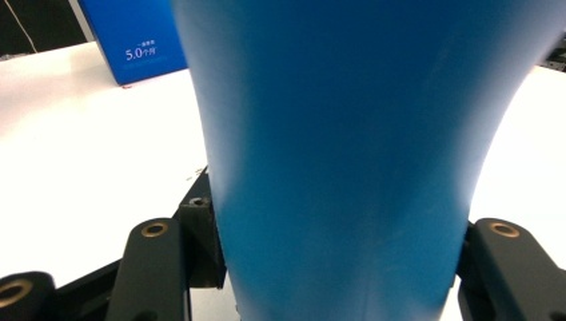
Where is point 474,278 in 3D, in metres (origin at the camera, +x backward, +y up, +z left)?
(-0.070, -0.029, -0.047)

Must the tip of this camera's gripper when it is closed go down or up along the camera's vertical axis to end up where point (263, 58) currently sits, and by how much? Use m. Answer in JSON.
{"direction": "up", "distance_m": 0.021}

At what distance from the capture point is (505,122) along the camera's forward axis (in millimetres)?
235

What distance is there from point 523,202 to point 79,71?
0.473 metres

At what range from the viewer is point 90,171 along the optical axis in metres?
0.213

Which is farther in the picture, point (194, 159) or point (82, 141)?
point (82, 141)

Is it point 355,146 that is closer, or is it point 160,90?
point 355,146

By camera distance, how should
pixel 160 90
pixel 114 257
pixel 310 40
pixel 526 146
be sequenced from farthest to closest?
pixel 160 90 → pixel 526 146 → pixel 114 257 → pixel 310 40

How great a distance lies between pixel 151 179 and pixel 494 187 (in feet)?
0.739

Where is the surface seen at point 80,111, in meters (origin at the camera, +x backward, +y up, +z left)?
(-0.286, 0.048, 0.200)

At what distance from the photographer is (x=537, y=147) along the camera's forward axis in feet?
0.683

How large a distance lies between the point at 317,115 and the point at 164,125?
9.56 inches

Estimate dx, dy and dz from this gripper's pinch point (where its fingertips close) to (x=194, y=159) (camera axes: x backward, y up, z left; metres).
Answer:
(-0.105, 0.007, 0.075)

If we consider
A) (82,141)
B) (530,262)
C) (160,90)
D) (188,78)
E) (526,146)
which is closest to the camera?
(530,262)

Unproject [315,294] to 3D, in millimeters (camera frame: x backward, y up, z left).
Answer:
(-62, -29, -7)

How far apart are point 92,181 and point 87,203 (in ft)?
0.074

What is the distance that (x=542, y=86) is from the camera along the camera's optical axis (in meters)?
0.279

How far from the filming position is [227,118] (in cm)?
4.9

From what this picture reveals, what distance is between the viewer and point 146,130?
25.3 centimetres

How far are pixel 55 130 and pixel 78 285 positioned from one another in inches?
10.24

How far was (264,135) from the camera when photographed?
0.153 feet

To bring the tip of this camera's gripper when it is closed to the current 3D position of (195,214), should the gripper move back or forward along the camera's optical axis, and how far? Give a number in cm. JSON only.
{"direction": "back", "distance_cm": 3.4}

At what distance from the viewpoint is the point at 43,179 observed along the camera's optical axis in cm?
20.9

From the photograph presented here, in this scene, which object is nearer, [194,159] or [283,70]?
[283,70]

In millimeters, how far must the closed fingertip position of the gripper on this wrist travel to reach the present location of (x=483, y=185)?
138

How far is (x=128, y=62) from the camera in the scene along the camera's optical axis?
31.9cm

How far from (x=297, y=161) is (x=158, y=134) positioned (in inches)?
8.98
